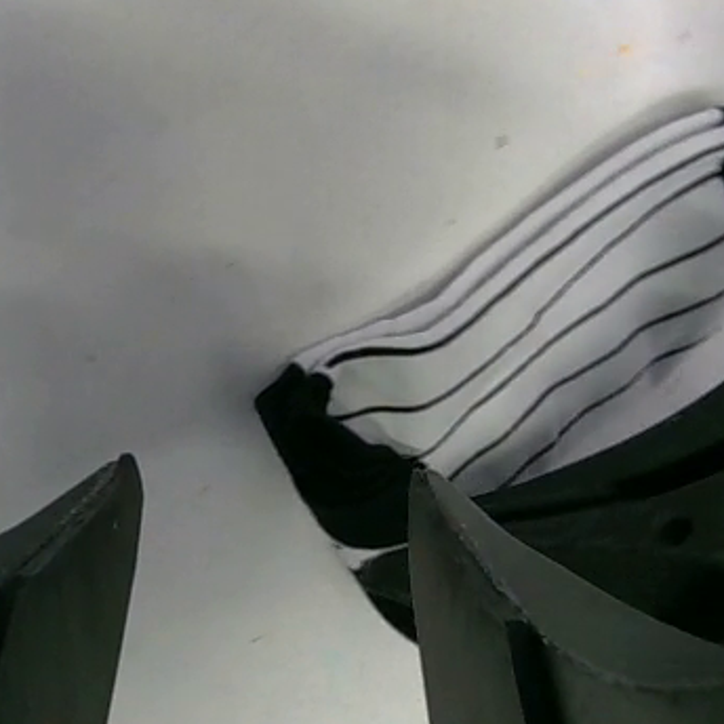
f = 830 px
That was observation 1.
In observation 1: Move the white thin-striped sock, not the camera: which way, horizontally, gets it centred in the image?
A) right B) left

B

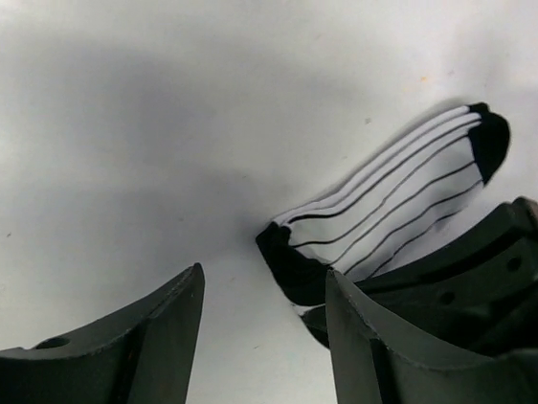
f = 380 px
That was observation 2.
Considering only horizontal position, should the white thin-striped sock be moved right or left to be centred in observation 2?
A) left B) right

A

